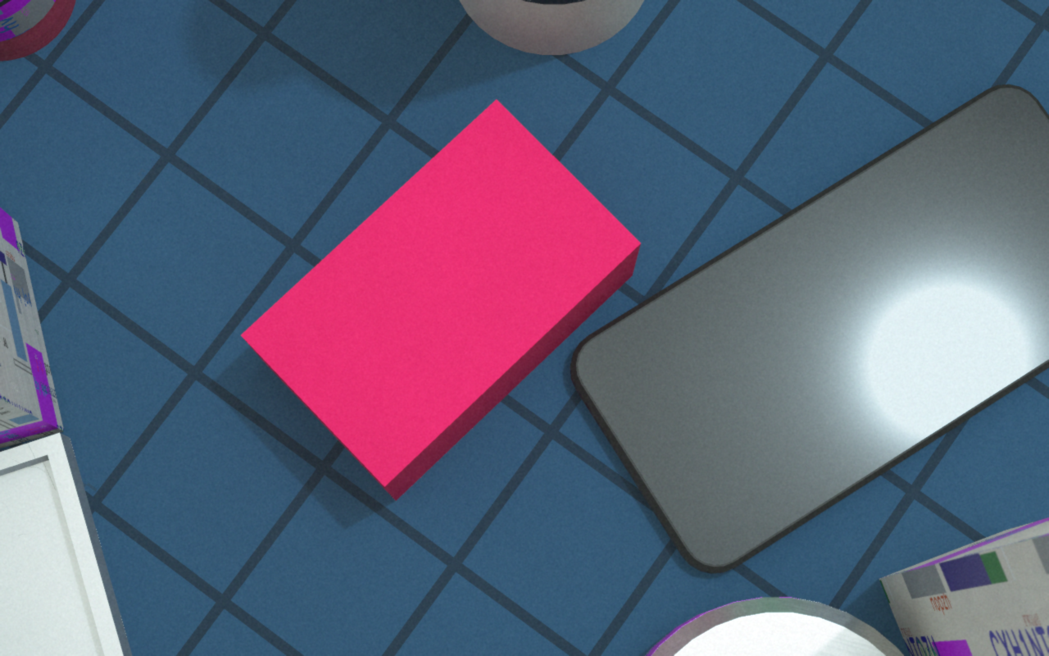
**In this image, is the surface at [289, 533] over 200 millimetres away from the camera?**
yes

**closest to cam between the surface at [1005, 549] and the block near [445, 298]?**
the surface at [1005, 549]

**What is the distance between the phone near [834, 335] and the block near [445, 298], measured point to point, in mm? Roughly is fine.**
about 110 millimetres

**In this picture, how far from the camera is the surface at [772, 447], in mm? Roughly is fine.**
about 484 millimetres

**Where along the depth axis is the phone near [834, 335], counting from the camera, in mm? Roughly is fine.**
about 490 millimetres

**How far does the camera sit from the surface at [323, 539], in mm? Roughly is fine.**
about 488 millimetres

